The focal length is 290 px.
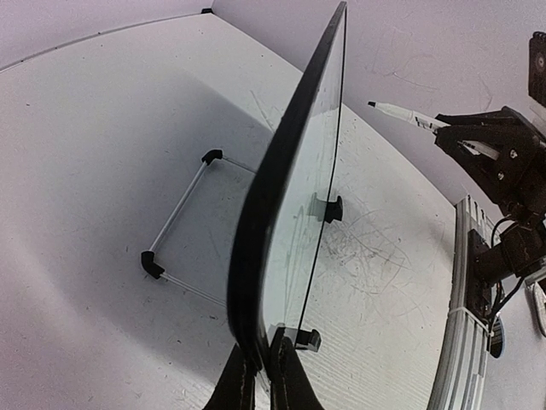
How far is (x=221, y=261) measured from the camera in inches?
10.37

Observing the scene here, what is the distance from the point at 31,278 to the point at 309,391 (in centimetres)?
23.3

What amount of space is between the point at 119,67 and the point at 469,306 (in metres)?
0.640

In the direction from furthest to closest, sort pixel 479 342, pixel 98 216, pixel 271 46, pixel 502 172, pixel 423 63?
pixel 271 46
pixel 423 63
pixel 479 342
pixel 98 216
pixel 502 172

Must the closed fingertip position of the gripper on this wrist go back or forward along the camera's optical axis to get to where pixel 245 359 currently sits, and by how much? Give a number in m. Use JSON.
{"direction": "back", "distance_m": 0.022}

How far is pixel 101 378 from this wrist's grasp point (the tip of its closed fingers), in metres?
0.163

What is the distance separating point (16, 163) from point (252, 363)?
0.301 m

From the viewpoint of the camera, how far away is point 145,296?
0.216m

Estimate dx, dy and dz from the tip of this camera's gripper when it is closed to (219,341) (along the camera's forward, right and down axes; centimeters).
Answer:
(12.7, -3.9, 6.6)

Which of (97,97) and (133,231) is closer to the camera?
(133,231)

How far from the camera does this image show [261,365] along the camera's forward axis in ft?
0.225

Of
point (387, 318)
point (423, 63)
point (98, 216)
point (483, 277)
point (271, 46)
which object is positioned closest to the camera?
point (98, 216)

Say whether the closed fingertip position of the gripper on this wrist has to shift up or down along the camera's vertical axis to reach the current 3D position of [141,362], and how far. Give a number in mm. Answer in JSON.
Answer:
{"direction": "down", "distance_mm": 73}

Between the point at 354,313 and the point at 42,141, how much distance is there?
387 millimetres

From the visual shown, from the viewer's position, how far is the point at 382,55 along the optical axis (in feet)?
1.595

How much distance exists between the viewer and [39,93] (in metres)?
0.274

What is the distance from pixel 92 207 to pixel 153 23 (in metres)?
0.418

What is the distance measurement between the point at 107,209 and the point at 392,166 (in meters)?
0.465

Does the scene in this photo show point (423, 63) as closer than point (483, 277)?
No

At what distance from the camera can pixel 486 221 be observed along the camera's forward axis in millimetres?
526

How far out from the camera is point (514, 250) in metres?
0.335

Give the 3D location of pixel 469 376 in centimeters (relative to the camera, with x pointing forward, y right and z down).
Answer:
(28.4, 28.4, 24.6)

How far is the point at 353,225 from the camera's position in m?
0.366

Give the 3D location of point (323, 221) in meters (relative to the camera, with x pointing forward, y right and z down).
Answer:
(0.339, 0.069, 0.026)

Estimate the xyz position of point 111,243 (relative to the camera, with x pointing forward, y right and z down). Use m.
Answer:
(0.227, -0.134, 0.038)

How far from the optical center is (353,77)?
543 millimetres

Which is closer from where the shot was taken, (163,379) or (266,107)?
(163,379)
